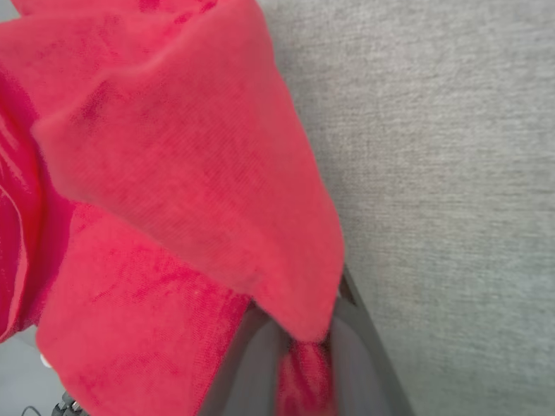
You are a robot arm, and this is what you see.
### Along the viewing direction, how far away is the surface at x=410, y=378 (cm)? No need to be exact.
11 cm.

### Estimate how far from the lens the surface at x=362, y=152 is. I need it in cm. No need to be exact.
11 cm.

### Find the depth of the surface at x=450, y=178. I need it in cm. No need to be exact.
10 cm.

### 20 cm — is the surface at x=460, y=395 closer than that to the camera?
Yes.

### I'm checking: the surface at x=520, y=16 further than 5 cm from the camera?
Yes.

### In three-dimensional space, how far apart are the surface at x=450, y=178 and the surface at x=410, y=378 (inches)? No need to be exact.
3 in.

